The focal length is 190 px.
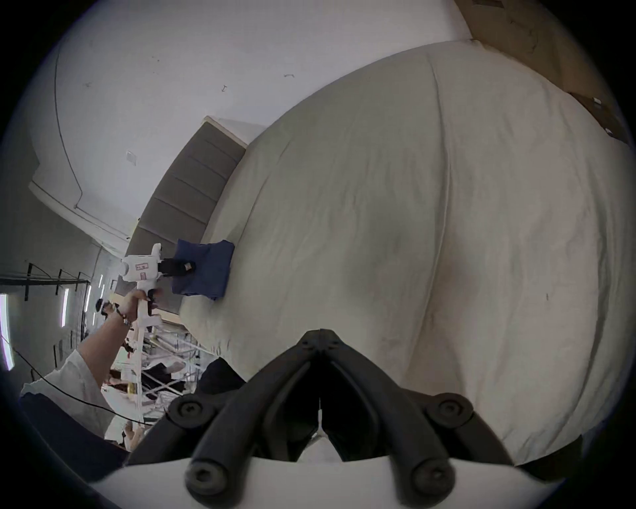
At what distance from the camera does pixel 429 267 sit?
179 millimetres

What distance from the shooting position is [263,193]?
517mm

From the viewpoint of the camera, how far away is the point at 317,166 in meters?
0.392

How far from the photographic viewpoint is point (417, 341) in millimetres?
158

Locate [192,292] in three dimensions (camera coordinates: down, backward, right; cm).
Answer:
(11.1, -46.8, -37.0)

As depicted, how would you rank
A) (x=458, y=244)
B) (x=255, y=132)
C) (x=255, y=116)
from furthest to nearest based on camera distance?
(x=255, y=132)
(x=255, y=116)
(x=458, y=244)

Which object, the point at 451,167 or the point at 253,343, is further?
the point at 253,343

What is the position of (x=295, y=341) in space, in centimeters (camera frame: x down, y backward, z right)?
(12.6, -25.3, -3.2)

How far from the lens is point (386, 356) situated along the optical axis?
17.1 centimetres

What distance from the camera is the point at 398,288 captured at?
0.192m

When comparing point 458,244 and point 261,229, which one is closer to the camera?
point 458,244

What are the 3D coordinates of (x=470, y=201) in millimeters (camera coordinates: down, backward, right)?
(-62, -167, 178)

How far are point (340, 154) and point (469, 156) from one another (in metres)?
0.251

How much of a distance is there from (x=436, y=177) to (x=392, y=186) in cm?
6.5

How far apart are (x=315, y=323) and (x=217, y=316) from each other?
13.12 inches

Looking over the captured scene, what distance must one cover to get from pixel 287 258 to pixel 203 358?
183.4 centimetres

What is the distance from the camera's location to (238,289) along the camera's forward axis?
1.337ft

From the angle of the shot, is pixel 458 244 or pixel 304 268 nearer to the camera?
pixel 458 244

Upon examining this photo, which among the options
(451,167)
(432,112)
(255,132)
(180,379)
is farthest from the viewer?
(180,379)

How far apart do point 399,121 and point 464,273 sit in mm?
309

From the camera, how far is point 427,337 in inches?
6.05

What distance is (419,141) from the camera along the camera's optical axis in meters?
0.240

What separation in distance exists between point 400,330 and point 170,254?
98.0 centimetres
